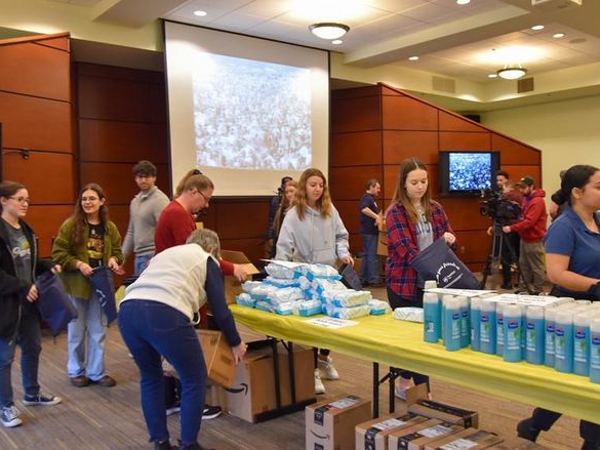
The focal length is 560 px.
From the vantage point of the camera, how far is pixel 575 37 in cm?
792

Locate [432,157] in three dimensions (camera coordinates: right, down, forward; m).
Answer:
(2.23, -1.14, 9.30)

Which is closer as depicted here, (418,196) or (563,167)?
(418,196)

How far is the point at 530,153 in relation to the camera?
10184 mm

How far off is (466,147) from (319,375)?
265 inches

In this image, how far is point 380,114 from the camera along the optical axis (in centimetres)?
886

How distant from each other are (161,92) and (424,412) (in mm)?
6849

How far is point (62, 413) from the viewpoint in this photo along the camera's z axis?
3.48 meters

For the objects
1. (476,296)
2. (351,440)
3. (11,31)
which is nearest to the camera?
(476,296)

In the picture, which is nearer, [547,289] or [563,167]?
[547,289]

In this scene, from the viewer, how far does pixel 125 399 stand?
3.71 m

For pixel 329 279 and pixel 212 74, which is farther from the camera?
pixel 212 74

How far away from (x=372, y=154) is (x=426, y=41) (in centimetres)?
204

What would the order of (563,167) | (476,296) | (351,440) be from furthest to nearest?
(563,167) > (351,440) > (476,296)

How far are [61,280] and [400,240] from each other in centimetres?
224

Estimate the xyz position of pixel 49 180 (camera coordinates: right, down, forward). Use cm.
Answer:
(-257, -45, 587)

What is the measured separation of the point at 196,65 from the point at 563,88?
22.7 ft

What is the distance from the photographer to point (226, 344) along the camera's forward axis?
2.73 metres

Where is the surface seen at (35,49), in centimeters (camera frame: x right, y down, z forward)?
(-268, -178, 580)

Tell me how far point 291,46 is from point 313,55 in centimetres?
38

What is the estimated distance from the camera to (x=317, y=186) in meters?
3.34

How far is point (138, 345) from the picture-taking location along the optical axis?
245 cm

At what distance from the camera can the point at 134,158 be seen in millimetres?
7917
